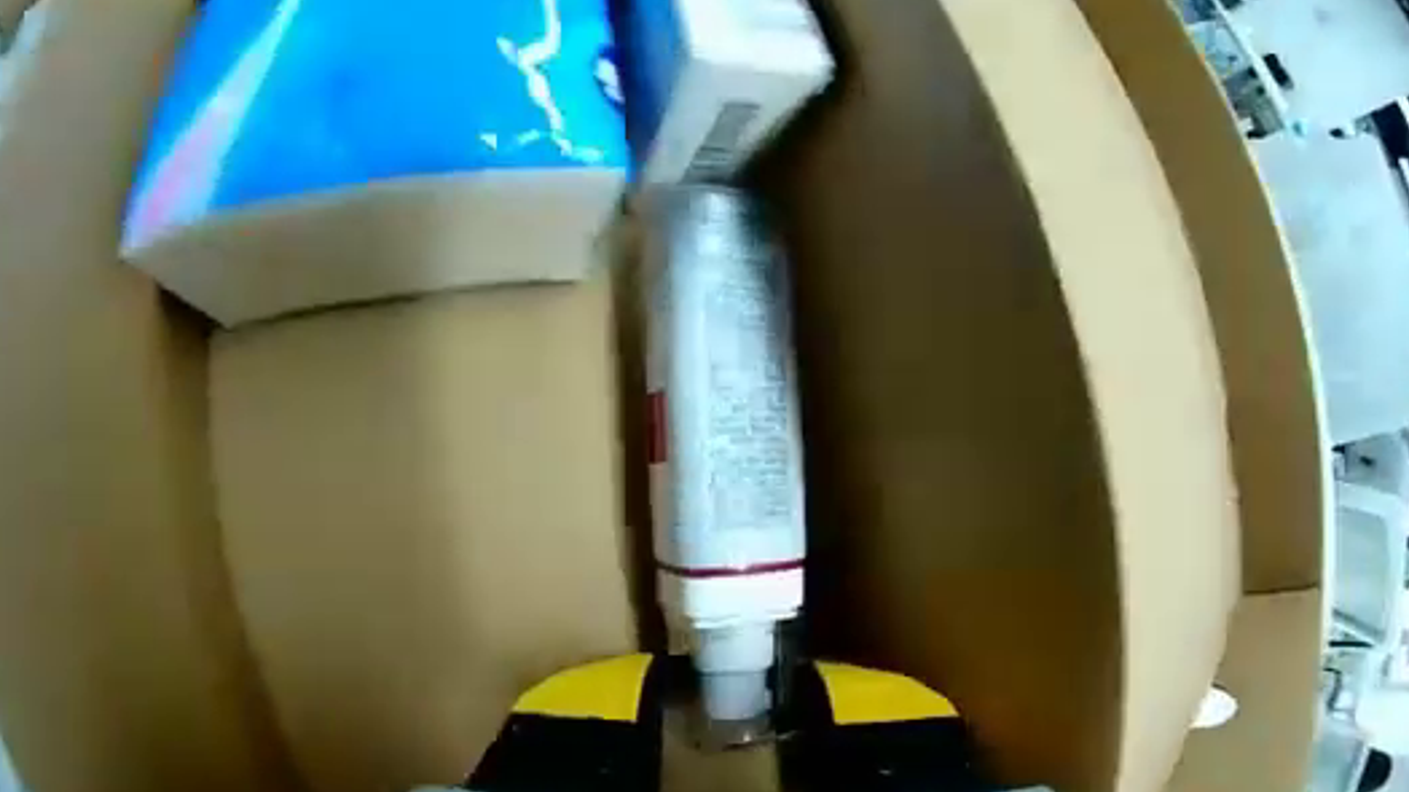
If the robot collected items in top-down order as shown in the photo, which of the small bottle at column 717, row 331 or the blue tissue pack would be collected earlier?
The blue tissue pack
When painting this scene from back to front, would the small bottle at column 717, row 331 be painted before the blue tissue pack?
Yes
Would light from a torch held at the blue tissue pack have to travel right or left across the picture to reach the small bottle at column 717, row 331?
Right
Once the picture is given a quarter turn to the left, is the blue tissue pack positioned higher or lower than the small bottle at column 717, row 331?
Lower
